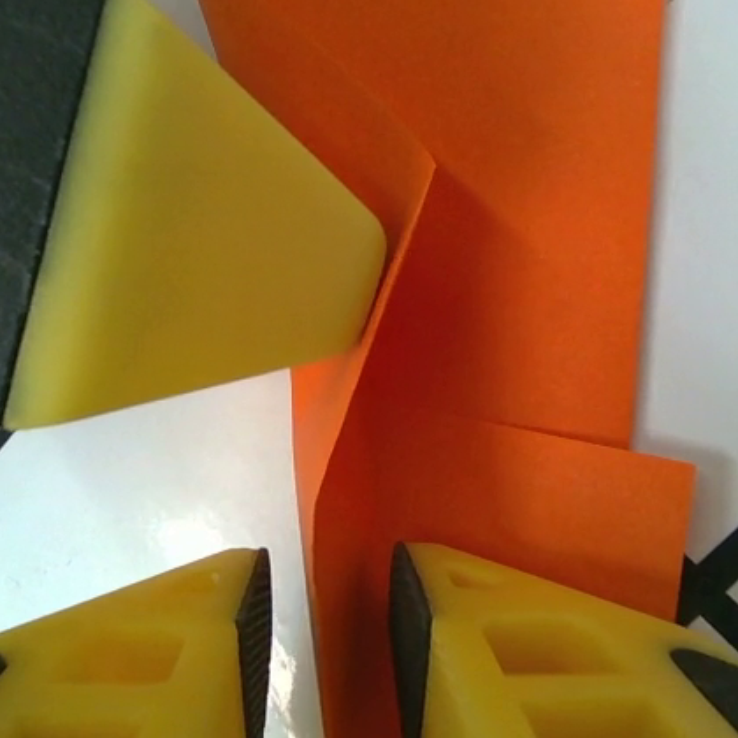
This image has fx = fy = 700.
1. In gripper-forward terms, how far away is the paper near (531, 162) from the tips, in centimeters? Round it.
3 centimeters
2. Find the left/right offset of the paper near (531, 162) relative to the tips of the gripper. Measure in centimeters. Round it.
3 centimeters right
